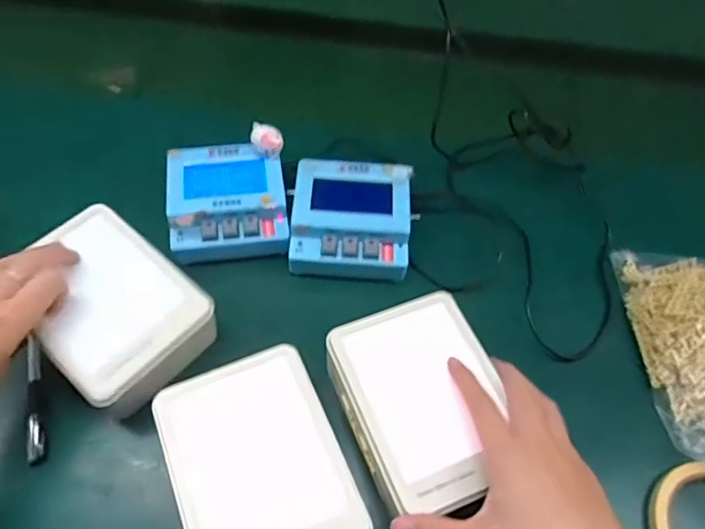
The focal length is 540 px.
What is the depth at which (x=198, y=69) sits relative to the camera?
70.8 cm

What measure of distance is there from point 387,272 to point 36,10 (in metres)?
0.56

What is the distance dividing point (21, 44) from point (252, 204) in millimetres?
416

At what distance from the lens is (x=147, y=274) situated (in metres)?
0.41

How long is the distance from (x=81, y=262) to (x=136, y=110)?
14.14 inches

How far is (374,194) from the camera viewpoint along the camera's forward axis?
48.1cm

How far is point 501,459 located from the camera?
0.33m

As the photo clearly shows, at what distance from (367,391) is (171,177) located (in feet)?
0.84

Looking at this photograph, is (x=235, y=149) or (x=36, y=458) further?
(x=235, y=149)

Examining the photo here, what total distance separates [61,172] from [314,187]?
0.37 meters

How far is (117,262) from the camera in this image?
41.3 cm

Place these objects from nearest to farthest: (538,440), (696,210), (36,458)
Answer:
1. (538,440)
2. (36,458)
3. (696,210)

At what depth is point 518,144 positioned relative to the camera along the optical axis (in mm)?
552

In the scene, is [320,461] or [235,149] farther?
[235,149]

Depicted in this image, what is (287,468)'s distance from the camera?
345 millimetres

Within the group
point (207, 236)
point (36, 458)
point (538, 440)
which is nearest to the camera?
point (538, 440)

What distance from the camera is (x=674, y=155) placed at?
33.53 inches

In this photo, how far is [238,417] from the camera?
0.36 meters

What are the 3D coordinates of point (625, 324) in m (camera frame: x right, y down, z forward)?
(0.229, 0.050, 0.465)

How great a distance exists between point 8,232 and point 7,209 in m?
0.03

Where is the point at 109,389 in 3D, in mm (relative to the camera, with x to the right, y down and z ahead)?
(-162, 84, 357)

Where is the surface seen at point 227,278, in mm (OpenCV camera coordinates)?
(-108, 13, 467)

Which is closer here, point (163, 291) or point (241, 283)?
point (163, 291)
